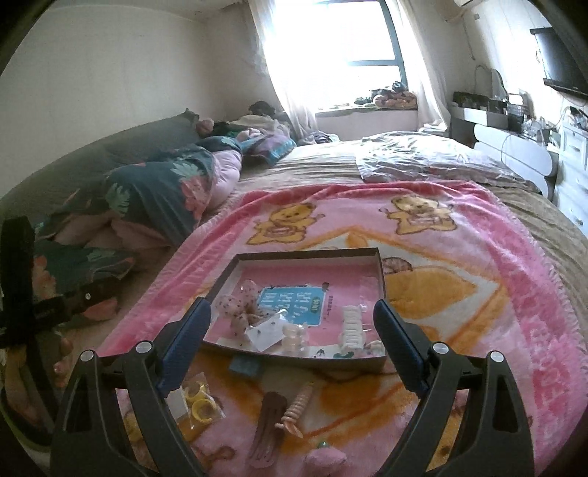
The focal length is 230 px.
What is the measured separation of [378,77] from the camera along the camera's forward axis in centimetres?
239.2

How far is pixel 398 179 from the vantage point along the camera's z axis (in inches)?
28.61

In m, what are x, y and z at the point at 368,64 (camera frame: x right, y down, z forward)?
(1.084, -2.492, 2.317)

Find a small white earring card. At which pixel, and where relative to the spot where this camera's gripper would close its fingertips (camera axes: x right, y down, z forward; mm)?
(266, 332), offset (-38, 100, 188)

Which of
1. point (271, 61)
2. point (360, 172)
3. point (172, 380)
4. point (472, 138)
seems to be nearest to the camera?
point (172, 380)

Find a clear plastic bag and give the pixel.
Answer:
(423, 161)

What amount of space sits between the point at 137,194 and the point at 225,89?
2752mm

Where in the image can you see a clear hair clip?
(294, 334)

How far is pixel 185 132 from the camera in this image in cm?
173.3

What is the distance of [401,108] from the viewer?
2.166m

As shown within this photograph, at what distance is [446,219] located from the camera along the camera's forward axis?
1.542ft

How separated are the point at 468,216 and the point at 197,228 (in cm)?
78.5

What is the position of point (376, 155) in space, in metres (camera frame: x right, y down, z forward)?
(0.426, -0.431, 1.022)

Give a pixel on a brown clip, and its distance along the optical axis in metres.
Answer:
(268, 429), 0.193 metres

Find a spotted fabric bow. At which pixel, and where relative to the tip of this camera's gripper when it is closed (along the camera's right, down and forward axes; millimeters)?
(239, 308), offset (-88, 76, 229)

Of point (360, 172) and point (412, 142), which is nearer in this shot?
point (360, 172)

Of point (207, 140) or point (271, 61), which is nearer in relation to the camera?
point (207, 140)

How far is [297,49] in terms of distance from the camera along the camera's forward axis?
6.956 ft

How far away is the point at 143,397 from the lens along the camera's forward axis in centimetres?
4.6

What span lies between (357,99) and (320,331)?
2.982 meters

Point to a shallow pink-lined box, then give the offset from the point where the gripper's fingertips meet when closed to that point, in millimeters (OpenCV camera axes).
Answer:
(379,264), offset (156, 6, 254)

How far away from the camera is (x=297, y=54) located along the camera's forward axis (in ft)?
7.046

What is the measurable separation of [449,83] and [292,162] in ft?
8.059
